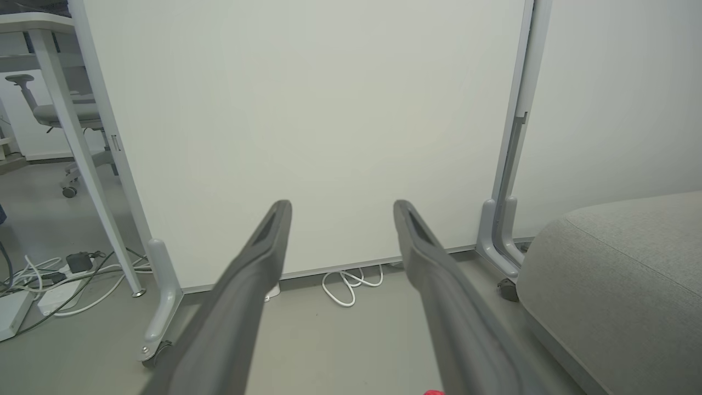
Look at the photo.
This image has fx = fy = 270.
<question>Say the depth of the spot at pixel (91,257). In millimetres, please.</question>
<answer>The spot at pixel (91,257) lies at roughly 963 mm from the camera.</answer>
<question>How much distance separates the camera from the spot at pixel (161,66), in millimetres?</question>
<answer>The spot at pixel (161,66) is at a depth of 533 mm.</answer>
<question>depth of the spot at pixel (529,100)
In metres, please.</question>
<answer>The spot at pixel (529,100) appears at a camera distance of 0.719 m.</answer>
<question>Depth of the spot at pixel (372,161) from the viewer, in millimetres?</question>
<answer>Looking through the camera, the spot at pixel (372,161) is about 700 mm away.</answer>
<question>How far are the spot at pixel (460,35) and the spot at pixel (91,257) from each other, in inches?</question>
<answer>The direct distance between the spot at pixel (460,35) and the spot at pixel (91,257) works out to 56.5 in.</answer>
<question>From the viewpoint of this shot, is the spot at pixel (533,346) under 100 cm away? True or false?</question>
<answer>true</answer>
